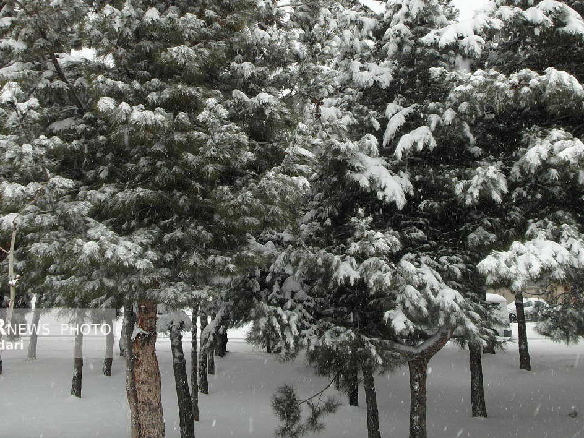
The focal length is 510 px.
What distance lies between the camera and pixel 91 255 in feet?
20.0

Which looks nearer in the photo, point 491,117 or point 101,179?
point 101,179

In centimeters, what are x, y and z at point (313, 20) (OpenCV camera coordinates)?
(41, -379, 978)

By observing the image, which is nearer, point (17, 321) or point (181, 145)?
point (181, 145)

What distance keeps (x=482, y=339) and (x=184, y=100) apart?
22.3 feet

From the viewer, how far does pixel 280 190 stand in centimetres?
734

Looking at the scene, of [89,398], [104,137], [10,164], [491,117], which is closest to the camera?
[10,164]

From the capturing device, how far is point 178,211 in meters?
8.15

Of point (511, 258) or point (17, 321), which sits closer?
point (511, 258)

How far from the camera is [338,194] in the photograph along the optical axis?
35.2 feet

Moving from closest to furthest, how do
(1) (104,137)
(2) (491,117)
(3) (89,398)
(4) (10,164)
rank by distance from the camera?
1. (4) (10,164)
2. (1) (104,137)
3. (2) (491,117)
4. (3) (89,398)

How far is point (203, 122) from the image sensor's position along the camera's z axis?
710cm

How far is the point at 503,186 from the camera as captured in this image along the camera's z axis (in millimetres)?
8525

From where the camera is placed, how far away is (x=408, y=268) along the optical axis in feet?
28.6

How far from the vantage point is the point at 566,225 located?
8310 millimetres

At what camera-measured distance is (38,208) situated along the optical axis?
665cm

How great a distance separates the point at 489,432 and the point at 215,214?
1014 cm

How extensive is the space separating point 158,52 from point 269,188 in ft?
9.28

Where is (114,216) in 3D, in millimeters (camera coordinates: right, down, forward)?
(-2800, -34, 8025)

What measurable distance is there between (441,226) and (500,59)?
366 centimetres

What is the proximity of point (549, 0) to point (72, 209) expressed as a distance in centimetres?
833

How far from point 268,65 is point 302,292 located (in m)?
4.45

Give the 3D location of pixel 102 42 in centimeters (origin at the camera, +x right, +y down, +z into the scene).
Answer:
(-291, -270, 780)
